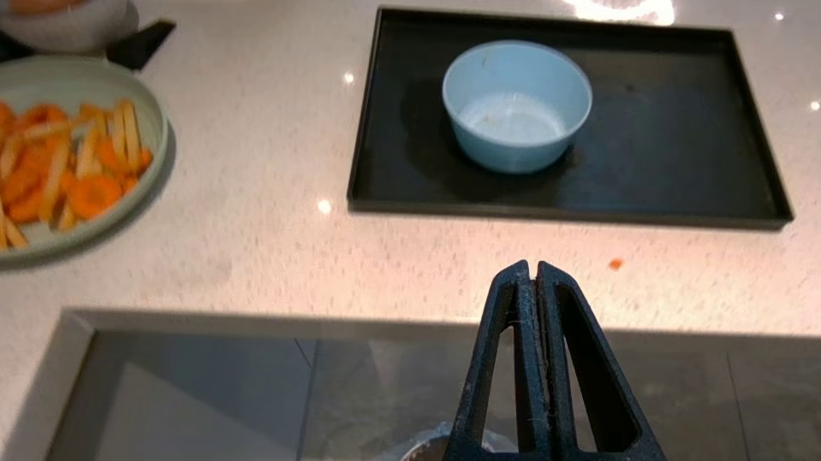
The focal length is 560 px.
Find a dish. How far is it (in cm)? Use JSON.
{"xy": [63, 81], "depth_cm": 46.5}
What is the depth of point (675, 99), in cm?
53.6
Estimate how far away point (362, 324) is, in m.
0.409
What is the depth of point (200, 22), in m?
0.538
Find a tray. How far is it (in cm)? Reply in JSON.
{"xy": [665, 162], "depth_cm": 49.6}
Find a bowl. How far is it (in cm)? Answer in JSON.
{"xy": [516, 87], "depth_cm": 50.1}
